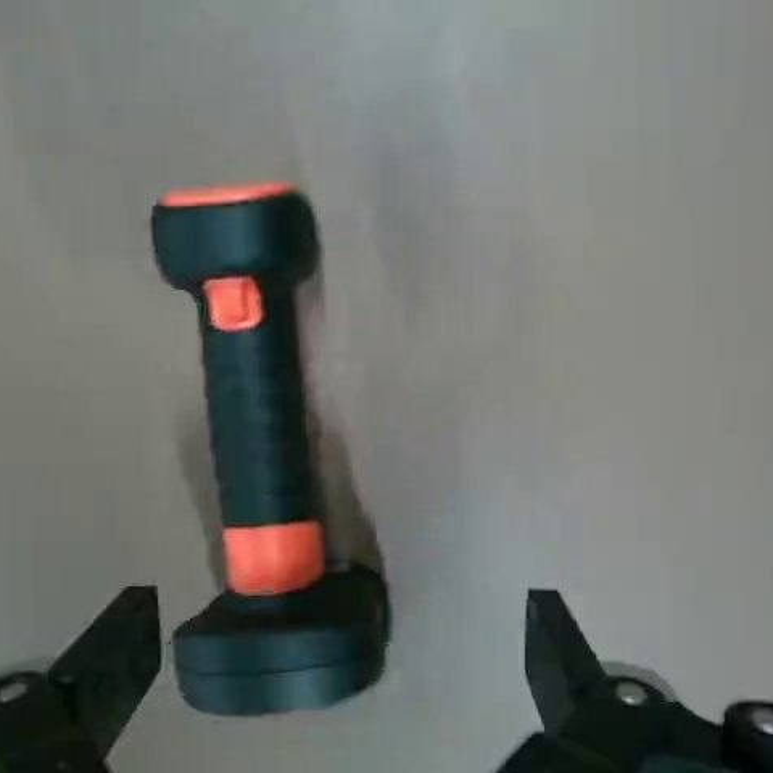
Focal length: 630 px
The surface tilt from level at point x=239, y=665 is 13 degrees.
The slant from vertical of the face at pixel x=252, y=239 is 69 degrees.
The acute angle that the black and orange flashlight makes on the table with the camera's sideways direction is 84 degrees.
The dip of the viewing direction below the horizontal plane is 79 degrees.
